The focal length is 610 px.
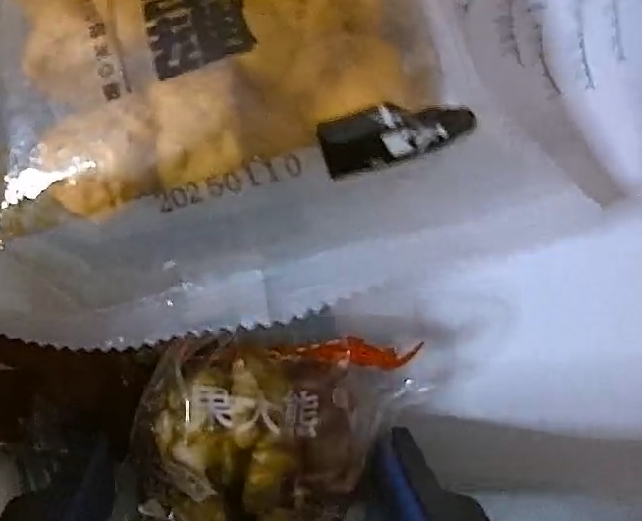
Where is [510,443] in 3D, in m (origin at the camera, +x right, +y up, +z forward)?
(0.045, -0.042, 0.130)

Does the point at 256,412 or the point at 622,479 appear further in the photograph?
the point at 622,479

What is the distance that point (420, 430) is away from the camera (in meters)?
0.13

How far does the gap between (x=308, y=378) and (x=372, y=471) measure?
0.02 m

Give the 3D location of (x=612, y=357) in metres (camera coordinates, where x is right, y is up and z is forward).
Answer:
(0.068, -0.022, 0.127)

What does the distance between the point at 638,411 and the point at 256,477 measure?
0.298ft

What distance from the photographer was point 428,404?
0.435ft

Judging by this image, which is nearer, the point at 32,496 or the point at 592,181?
the point at 32,496

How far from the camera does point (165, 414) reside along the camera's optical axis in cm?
10.4

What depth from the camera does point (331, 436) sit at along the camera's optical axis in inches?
4.25

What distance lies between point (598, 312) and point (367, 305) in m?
0.05

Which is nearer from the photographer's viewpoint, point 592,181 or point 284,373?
point 284,373

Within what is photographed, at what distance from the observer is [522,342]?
0.13 m

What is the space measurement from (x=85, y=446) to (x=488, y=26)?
12.4 centimetres

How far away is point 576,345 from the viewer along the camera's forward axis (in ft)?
0.42

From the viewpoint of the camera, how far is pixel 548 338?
130 mm

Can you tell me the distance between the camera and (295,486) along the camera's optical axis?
105 millimetres
